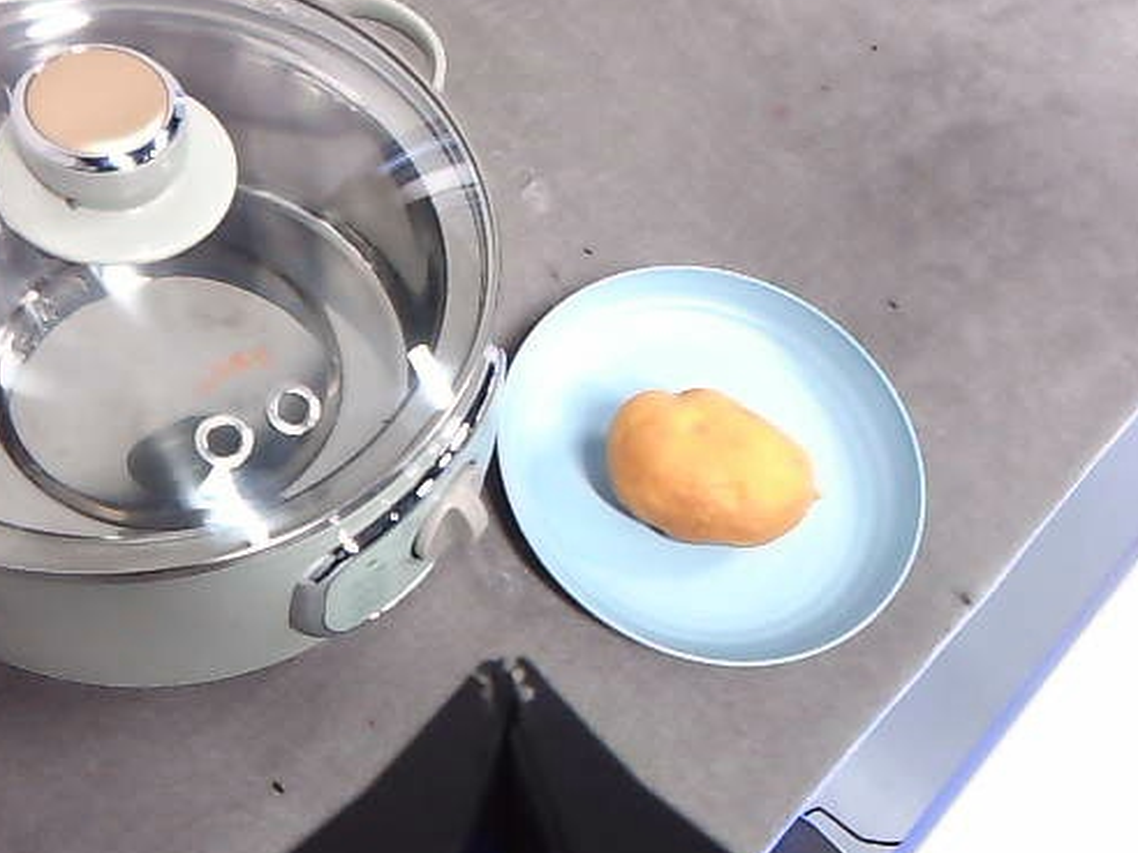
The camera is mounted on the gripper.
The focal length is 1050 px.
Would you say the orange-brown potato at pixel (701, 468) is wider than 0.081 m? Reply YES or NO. NO.
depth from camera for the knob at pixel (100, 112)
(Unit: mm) 293 mm from the camera.
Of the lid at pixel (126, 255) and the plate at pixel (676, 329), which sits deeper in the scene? the plate
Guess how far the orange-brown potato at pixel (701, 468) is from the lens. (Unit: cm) Looks like 44 cm.
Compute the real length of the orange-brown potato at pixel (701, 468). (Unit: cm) Maybe 9 cm.
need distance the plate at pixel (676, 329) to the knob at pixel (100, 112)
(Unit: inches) Approximately 12 in.
